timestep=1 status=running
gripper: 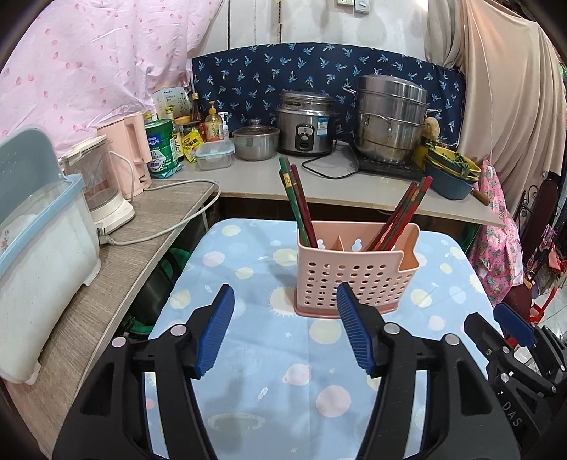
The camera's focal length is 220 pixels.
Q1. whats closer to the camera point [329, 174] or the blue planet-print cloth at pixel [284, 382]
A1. the blue planet-print cloth at pixel [284, 382]

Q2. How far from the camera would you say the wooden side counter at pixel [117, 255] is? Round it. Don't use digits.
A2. thirty-five centimetres

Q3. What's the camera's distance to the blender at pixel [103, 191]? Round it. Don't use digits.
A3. forty-five centimetres

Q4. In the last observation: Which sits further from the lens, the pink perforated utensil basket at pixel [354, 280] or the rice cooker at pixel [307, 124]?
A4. the rice cooker

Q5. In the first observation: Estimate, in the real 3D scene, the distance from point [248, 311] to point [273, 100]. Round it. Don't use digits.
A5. one hundred one centimetres

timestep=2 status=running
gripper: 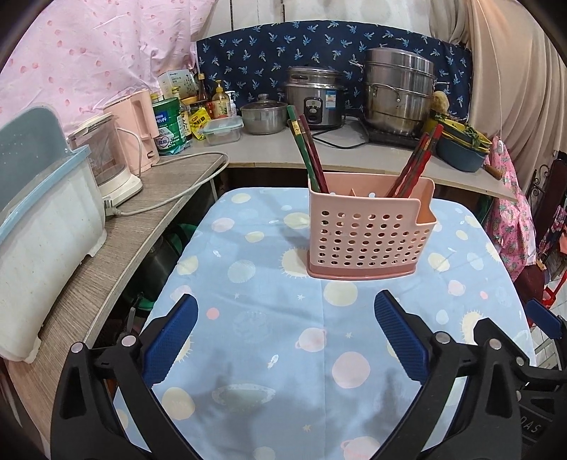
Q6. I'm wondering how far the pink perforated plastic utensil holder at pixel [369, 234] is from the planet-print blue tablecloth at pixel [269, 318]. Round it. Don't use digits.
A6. seventeen centimetres

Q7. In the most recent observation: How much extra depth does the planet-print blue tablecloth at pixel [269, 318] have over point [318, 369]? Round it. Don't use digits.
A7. six centimetres

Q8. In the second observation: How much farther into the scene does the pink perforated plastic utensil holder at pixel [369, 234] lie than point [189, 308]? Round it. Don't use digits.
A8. seventeen centimetres

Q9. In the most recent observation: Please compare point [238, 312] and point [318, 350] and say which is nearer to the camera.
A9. point [318, 350]

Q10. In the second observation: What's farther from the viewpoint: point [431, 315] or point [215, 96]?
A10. point [215, 96]

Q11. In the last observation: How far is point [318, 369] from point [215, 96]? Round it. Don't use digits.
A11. one hundred five centimetres

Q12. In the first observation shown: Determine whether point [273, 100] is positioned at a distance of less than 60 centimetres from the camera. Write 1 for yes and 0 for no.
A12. 0

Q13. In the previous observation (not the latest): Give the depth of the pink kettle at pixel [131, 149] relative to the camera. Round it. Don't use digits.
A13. forty-eight centimetres

